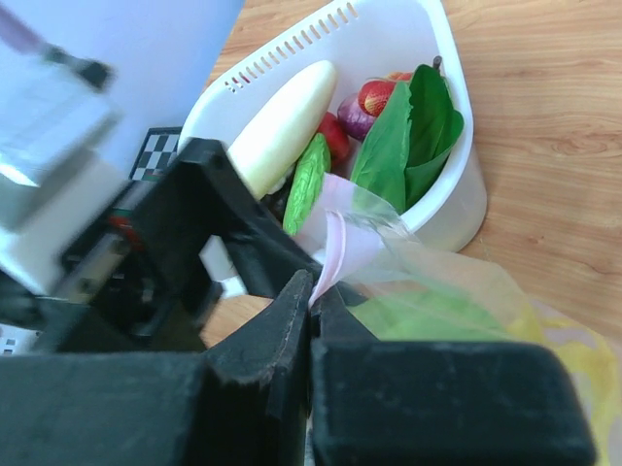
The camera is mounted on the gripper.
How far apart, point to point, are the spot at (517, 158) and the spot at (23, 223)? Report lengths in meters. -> Roughly 0.415 meters in a straight line.
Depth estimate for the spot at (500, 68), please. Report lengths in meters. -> It's about 0.459 meters away.
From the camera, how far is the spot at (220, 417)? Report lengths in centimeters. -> 4.4 centimeters or so.
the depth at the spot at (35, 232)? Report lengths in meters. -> Roughly 0.146 meters from the viewpoint.
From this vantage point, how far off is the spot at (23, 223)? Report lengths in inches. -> Its depth is about 5.6 inches.
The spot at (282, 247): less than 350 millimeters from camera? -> Yes.
